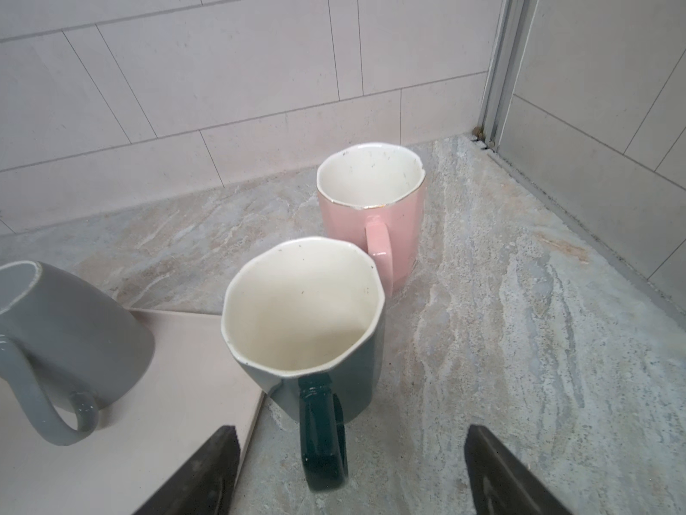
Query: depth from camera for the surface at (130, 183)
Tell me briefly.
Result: The surface at (130, 183) appears at a camera distance of 467 millimeters.
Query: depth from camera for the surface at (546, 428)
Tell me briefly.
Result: The surface at (546, 428) appears at a camera distance of 190 millimeters.
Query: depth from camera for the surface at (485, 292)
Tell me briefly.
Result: The surface at (485, 292) appears at a camera distance of 272 millimeters.
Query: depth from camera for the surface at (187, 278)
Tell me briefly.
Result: The surface at (187, 278) appears at a camera distance of 335 millimeters.
